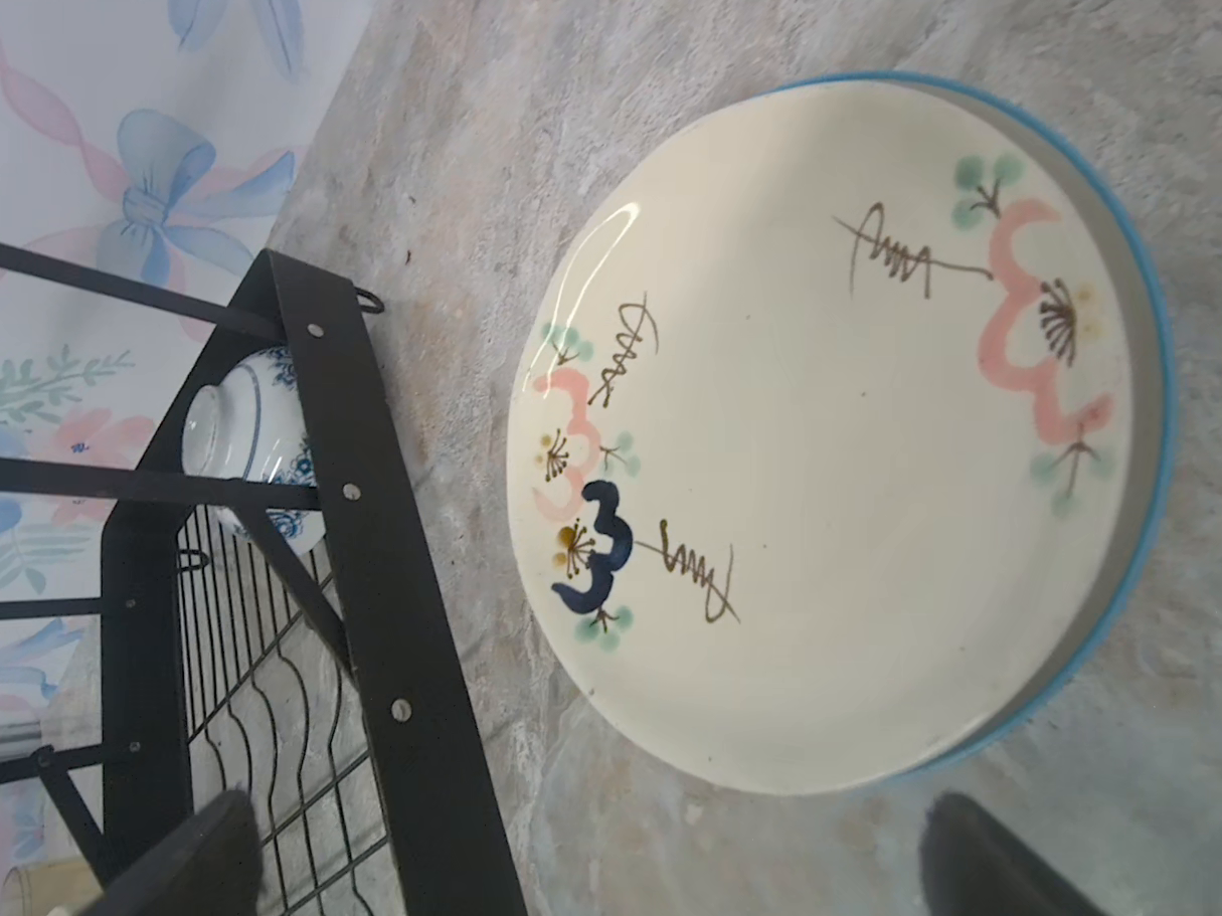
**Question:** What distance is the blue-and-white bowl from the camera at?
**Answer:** 34.2 cm

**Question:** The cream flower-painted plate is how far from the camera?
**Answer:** 21.0 cm

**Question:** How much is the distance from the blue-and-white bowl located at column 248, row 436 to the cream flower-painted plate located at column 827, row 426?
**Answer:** 27.9 cm

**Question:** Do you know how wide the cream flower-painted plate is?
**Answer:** 20.6 cm

